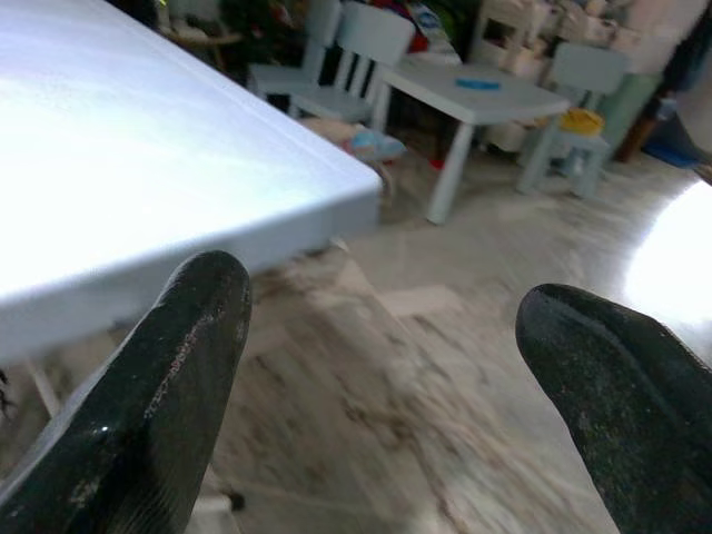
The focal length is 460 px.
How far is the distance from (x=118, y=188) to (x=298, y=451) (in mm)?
739

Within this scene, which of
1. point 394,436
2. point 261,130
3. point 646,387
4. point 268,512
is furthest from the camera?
point 394,436

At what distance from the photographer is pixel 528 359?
100mm

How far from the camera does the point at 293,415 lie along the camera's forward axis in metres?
0.983

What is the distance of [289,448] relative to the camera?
92.3 centimetres

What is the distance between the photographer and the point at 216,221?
318 millimetres

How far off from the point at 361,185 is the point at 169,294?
0.327m

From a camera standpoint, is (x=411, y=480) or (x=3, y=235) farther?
(x=411, y=480)

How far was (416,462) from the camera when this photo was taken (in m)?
0.955

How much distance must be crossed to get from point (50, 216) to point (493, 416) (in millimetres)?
1029

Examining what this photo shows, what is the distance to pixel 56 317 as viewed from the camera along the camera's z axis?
249 millimetres

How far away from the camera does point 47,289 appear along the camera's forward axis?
245 millimetres

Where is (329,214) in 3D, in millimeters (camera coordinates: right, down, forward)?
(-24, -43, 367)

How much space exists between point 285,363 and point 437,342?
42.4 cm

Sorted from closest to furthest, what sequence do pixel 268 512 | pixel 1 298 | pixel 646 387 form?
pixel 646 387
pixel 1 298
pixel 268 512

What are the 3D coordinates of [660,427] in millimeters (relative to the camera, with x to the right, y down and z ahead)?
(42, 22, 63)

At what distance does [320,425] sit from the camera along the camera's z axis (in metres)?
0.977

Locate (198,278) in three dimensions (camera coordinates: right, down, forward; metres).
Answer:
(-0.030, 0.002, 0.084)

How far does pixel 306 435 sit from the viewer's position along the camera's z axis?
37.47 inches

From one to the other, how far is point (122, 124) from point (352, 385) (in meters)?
0.808

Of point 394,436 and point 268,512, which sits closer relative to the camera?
point 268,512

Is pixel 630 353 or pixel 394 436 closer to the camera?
pixel 630 353

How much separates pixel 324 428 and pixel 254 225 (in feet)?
2.461
